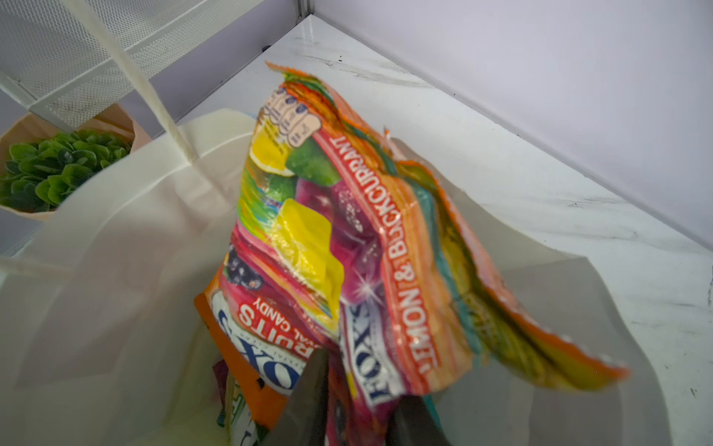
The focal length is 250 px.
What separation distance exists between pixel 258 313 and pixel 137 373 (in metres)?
0.09

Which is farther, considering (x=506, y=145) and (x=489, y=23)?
(x=506, y=145)

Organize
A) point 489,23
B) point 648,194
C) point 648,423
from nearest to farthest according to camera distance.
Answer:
1. point 648,423
2. point 489,23
3. point 648,194

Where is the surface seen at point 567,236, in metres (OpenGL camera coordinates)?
(0.341, -0.028, -0.395)

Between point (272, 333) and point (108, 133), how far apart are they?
0.34 meters

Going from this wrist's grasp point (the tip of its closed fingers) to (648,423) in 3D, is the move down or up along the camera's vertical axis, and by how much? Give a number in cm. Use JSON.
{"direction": "down", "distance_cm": 1.8}

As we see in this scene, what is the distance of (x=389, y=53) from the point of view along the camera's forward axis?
1.730 feet

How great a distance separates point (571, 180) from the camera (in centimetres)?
43.2

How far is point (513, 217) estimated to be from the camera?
0.40 m

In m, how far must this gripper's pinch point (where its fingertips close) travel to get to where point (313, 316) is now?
0.02

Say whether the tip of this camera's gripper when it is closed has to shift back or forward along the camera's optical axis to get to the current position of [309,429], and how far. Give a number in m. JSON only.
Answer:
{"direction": "back", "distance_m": 0.033}

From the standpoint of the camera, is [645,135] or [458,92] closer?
[645,135]

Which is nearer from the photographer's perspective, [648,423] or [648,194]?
[648,423]

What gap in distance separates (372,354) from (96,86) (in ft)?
1.06

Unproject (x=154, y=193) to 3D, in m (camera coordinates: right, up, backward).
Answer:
(-0.083, 0.009, -0.105)

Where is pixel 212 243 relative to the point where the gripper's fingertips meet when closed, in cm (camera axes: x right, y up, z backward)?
(-8.3, 3.6, -5.2)

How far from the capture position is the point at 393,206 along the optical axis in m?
0.07

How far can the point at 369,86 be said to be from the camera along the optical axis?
0.48m

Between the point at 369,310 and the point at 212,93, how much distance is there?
1.691ft

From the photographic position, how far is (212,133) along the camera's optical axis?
0.10 metres

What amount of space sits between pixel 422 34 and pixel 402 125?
170 millimetres

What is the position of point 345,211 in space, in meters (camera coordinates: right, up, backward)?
(-0.002, 0.002, -0.076)

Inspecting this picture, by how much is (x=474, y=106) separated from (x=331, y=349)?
528 mm

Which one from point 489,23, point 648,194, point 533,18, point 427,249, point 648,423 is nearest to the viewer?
point 427,249

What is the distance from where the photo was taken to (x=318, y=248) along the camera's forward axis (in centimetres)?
8.7

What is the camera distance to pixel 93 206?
0.09 m

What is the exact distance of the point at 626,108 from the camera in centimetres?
36.6
